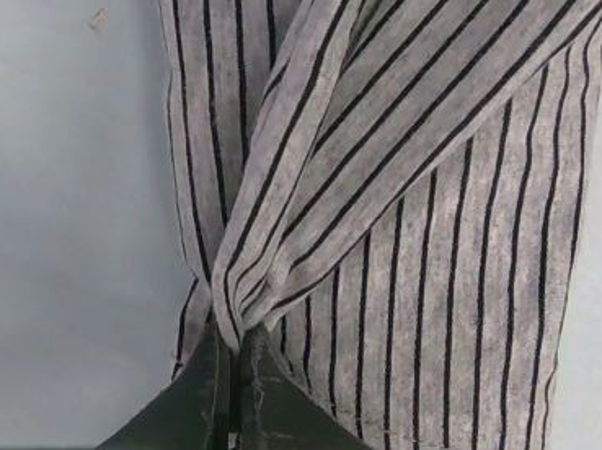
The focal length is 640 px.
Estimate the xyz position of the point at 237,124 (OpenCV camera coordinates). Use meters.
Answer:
(-0.015, -0.023, 0.144)

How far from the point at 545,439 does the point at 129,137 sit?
134 millimetres

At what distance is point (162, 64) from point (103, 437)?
99 mm

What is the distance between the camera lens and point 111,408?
0.163m

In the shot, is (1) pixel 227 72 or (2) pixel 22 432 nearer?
(1) pixel 227 72

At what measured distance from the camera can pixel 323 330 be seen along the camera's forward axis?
0.514 ft

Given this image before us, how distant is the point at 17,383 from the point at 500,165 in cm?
13.3

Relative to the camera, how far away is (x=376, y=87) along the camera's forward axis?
0.141 metres

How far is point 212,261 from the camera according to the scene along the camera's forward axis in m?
0.149

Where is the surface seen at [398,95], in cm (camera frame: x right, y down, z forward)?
(2.1, -2.8, 14.2)

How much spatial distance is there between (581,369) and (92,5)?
0.491 ft

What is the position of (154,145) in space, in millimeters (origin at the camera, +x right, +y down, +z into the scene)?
(-34, -19, 147)

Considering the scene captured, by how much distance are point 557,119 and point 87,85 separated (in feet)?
0.349

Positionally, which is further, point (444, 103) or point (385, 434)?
point (385, 434)

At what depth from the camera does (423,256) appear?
153 millimetres

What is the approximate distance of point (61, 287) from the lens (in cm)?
15.4

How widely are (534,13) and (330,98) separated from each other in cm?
4.5

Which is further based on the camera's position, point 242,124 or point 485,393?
point 485,393

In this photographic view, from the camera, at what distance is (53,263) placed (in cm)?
15.2

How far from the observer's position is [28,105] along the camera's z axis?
0.465 feet

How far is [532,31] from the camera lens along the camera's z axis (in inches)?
5.49
